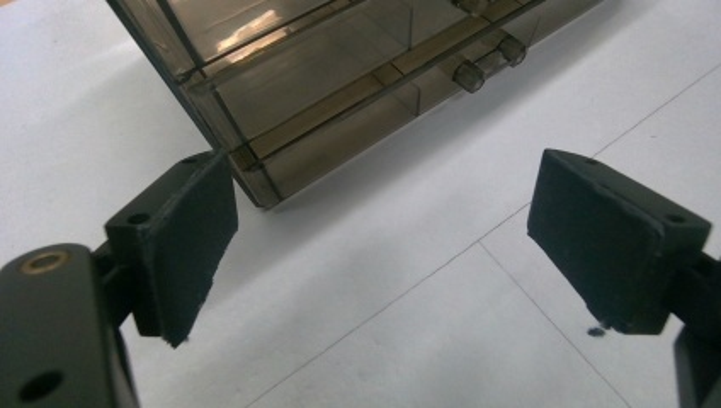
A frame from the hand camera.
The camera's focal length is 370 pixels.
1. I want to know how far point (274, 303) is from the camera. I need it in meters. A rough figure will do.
0.14 meters.
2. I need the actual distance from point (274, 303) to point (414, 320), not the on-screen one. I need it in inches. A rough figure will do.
2 inches.
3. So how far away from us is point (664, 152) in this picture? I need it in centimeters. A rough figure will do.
16 centimeters.
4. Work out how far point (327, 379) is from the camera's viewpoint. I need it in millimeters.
125 millimeters.
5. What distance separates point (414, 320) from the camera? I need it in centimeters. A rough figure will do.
13 centimeters.
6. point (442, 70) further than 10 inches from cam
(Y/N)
N.
